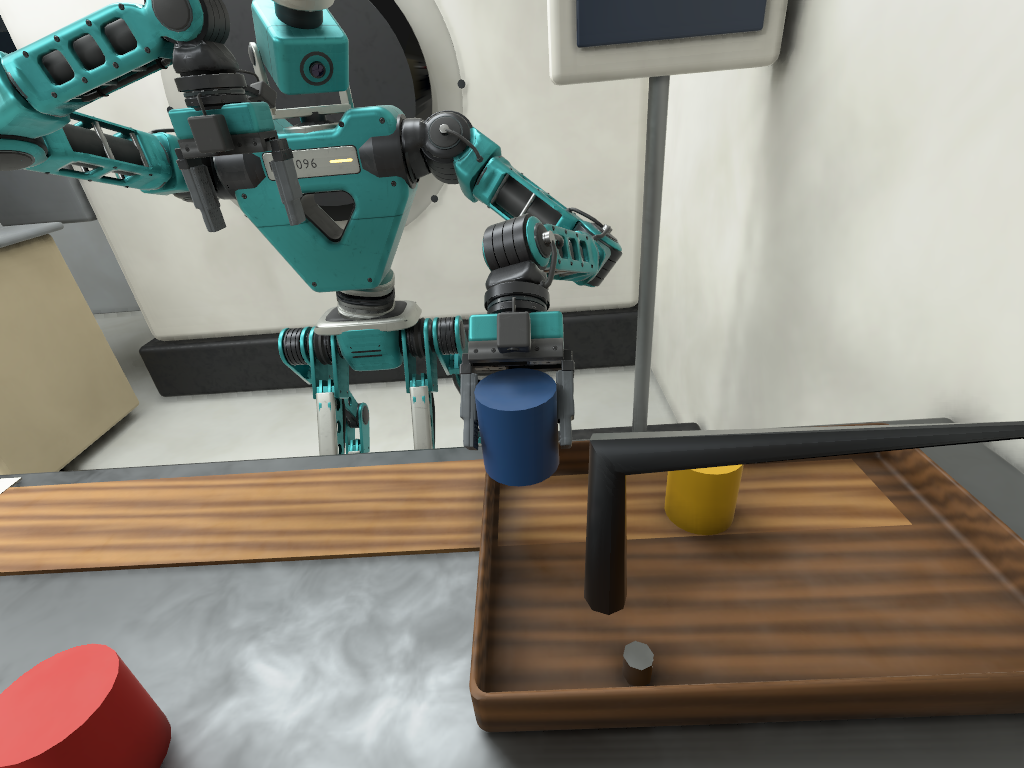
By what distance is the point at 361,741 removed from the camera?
1.267 feet

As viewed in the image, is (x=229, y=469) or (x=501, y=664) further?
(x=229, y=469)

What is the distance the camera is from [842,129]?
2.838 ft

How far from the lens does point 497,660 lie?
42.7 centimetres

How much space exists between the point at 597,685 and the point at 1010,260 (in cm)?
66.1

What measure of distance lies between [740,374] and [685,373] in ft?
1.610

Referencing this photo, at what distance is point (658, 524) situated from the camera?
0.544 meters

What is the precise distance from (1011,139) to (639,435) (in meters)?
0.614

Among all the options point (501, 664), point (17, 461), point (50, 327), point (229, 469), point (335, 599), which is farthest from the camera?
point (50, 327)

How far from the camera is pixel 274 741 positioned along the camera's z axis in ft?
1.283

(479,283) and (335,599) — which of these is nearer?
(335,599)

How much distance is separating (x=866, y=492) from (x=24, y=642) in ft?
2.883

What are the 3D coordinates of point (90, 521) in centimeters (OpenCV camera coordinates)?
(-52.0, 17.0, 62.1)

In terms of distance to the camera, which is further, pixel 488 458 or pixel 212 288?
pixel 212 288

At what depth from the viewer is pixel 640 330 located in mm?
1339

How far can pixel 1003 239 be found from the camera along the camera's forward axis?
23.13 inches

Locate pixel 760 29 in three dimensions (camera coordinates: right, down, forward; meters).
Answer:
(0.481, -0.686, 0.973)

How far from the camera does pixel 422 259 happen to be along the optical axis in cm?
217.1

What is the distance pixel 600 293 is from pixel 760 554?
6.041ft

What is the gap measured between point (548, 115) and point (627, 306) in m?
0.860

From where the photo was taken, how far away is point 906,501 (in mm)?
544

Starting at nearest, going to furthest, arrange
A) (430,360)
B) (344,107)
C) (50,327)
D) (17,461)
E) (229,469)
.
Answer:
(229,469), (344,107), (430,360), (17,461), (50,327)

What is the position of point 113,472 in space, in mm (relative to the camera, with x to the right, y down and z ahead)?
(-568, 126, 716)
